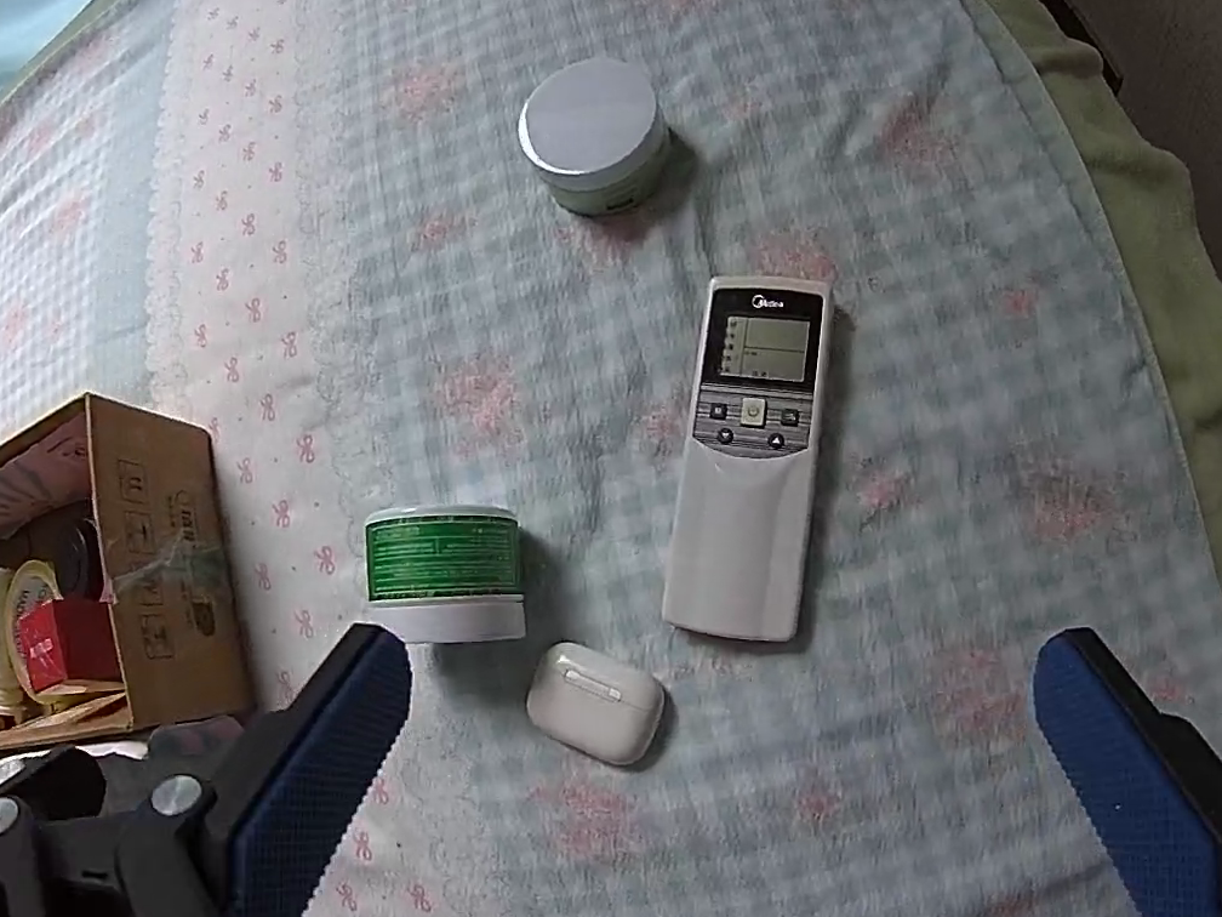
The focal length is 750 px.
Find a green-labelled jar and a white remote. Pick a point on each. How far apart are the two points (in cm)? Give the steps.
Green-labelled jar: pixel (446, 573), depth ≈ 28.5 cm
White remote: pixel (753, 463), depth ≈ 33.2 cm
Gap in the image plane ≈ 13.3 cm
Depth gap = 33.2 − 28.5 = 4.7 cm
Distance = √(gap in the image plane² + depth gap²) = √(13.3² + 4.7²) = 14.1 cm
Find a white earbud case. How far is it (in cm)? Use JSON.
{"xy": [595, 702], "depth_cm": 31.5}
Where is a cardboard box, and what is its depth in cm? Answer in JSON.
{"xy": [165, 554], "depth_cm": 31.6}
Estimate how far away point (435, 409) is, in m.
0.36
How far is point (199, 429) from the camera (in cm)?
36.1
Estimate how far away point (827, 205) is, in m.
0.36
